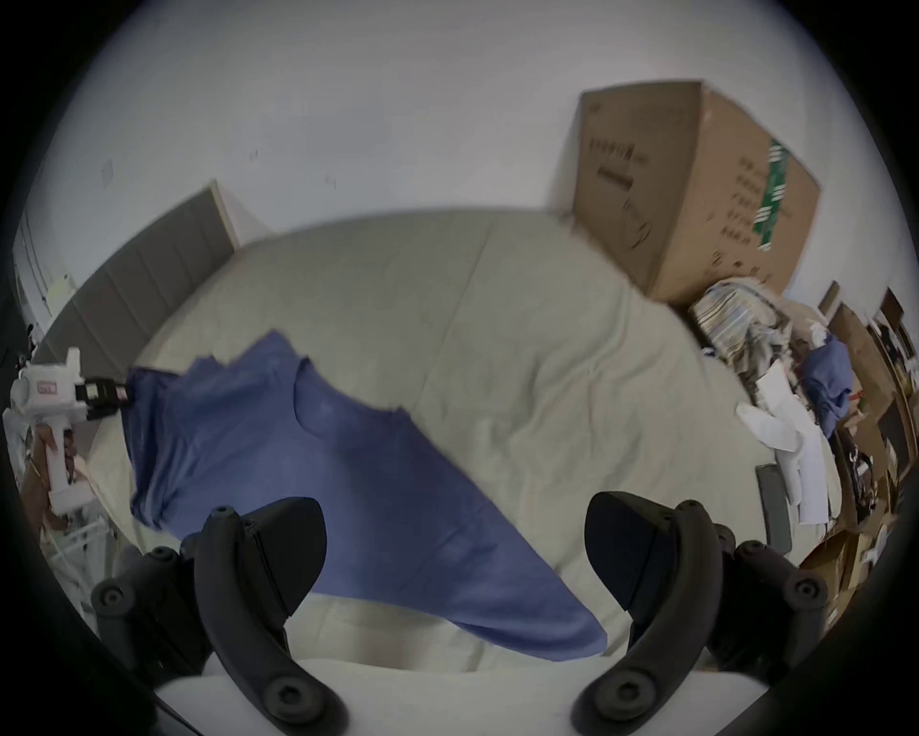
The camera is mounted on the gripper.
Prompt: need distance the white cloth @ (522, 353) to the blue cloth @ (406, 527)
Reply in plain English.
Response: Roughly 27.0 centimeters in a straight line.

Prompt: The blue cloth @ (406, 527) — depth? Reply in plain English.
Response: Maybe 23.5 centimeters.

